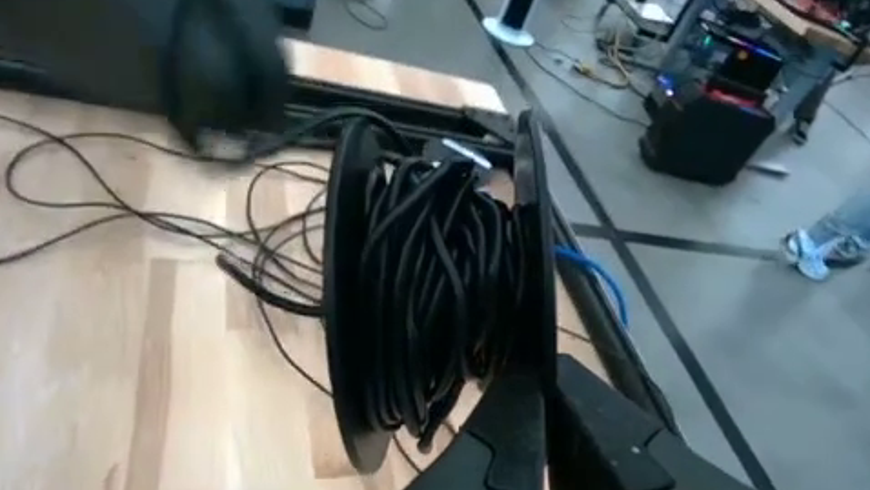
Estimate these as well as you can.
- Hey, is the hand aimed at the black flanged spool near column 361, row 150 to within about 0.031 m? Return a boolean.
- false
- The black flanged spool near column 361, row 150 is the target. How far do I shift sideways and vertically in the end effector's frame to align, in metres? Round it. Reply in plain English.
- To line the gripper up with the black flanged spool near column 361, row 150 in its own frame, it should move 0.04 m to the left and 0.04 m up.
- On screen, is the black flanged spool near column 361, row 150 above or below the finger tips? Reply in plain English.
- In the image, the black flanged spool near column 361, row 150 is above the finger tips.
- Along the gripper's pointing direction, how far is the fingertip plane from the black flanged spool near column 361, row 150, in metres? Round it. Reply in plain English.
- Along the gripper's pointing direction, the black flanged spool near column 361, row 150 lies ahead of the fingertips by 0.02 m.
